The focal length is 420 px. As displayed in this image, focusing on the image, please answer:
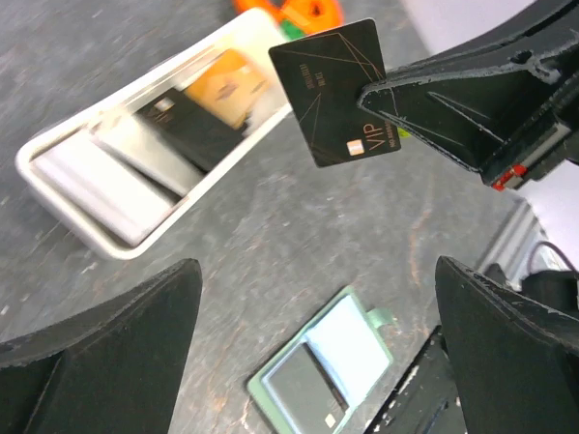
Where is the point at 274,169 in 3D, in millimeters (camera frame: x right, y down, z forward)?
(-16, -51, 455)

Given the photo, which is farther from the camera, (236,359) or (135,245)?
(236,359)

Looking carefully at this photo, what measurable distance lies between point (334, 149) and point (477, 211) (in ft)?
1.649

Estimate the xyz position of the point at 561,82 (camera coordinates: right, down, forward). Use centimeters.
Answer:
(12.7, -6.3, 18.4)

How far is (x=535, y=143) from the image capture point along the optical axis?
19.7 cm

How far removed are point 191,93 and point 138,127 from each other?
0.062 metres

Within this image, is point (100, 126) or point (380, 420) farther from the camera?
point (380, 420)

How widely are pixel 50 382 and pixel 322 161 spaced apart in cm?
19.7

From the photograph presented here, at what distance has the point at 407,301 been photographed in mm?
515

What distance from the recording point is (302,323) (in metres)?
0.423

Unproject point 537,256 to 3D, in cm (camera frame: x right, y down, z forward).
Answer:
(45.5, 7.3, 73.0)

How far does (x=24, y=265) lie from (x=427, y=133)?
28.9cm

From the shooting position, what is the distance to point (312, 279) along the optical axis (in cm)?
44.4

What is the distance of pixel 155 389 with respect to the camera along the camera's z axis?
0.110m

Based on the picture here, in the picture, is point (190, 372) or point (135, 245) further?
point (190, 372)

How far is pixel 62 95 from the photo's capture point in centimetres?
35.6

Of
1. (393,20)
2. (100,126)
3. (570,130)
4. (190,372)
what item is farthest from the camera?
(393,20)

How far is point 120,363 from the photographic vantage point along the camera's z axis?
9.2 centimetres

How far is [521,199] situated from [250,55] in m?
0.585

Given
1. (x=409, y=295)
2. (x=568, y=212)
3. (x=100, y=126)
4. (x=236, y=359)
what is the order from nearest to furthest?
(x=100, y=126)
(x=236, y=359)
(x=409, y=295)
(x=568, y=212)

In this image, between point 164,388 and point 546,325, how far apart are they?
0.096m

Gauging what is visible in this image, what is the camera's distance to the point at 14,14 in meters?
0.353

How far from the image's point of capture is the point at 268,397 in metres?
0.375
